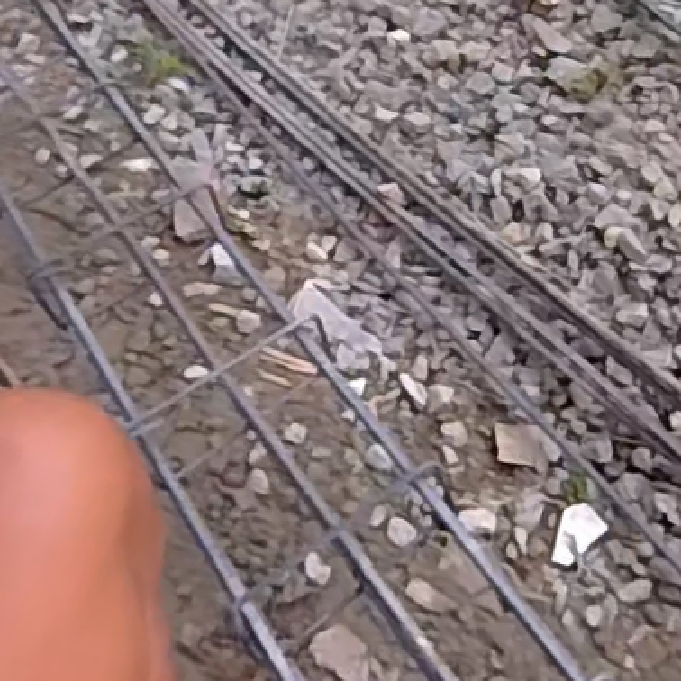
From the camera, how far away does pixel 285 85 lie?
110.3cm

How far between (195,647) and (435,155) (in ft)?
1.542

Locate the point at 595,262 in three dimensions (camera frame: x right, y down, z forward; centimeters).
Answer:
(22.3, -6.7, 86.3)

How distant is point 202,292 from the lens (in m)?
1.043

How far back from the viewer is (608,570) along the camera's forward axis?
2.673 ft

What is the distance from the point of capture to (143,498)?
0.517m

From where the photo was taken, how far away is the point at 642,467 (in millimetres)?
834

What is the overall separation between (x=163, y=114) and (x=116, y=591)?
0.779 m

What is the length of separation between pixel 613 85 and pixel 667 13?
8.7cm

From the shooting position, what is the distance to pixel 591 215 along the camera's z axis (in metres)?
0.866

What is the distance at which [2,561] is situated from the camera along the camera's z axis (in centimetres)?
46.0

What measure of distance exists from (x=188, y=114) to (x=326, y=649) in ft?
1.992

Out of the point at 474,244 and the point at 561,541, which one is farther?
the point at 474,244

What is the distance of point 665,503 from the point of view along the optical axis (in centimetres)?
81.6

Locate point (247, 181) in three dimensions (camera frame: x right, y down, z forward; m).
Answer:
(-0.097, -0.171, 1.086)

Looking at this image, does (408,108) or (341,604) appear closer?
(341,604)

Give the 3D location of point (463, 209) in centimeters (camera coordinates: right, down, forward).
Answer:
(11.7, -12.3, 94.1)

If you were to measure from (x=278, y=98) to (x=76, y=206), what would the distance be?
0.793 feet

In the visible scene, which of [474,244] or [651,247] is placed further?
[474,244]

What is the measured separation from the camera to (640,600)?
0.798 m

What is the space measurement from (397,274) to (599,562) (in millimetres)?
324
